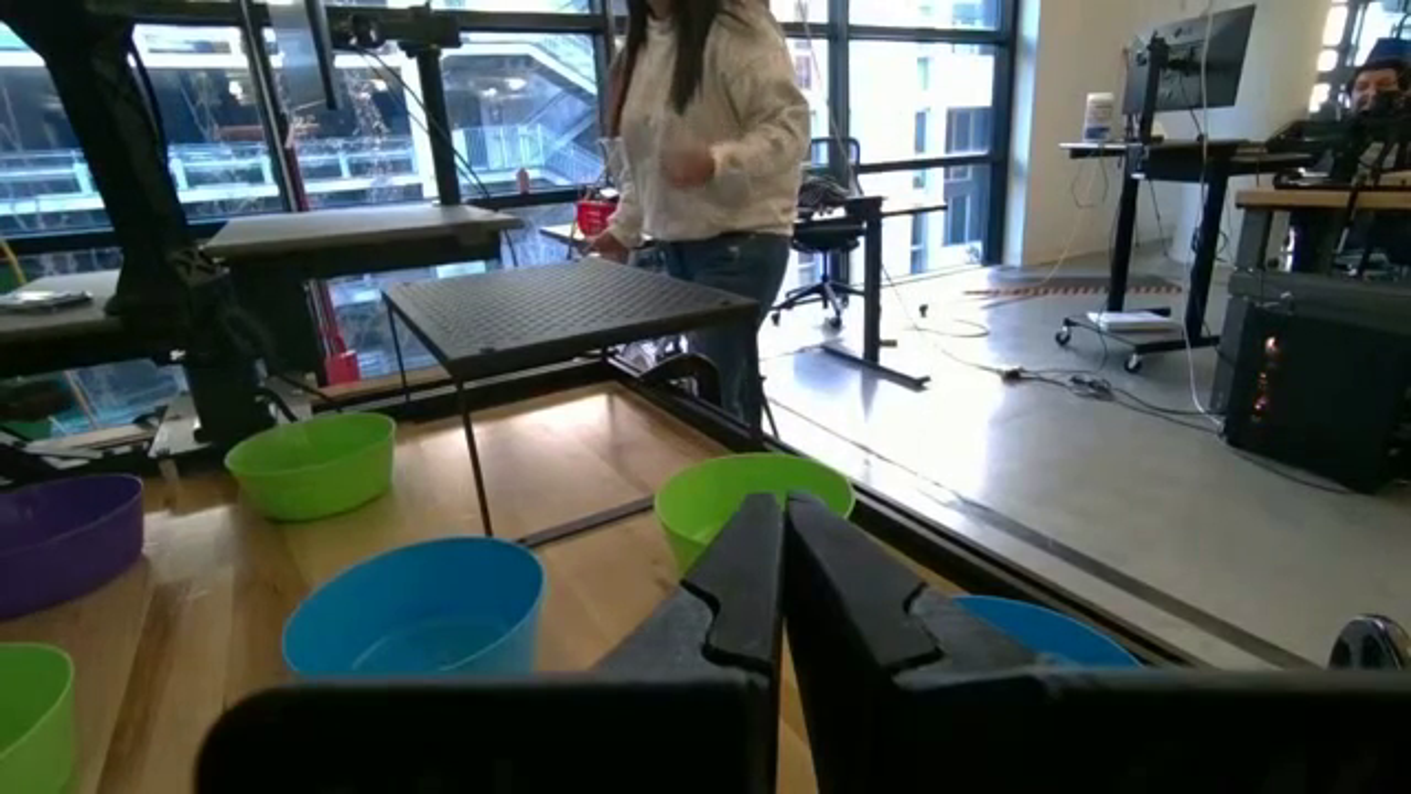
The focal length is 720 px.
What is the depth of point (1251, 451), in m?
2.575
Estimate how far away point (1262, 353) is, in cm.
248.3
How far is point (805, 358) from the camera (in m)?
3.840
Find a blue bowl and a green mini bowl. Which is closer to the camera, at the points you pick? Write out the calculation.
Blue bowl: pixel (428, 609), depth: about 39.5 cm
Green mini bowl: pixel (292, 486), depth: about 51.3 cm
Comparison: 39.5 < 51.3
Answer: blue bowl
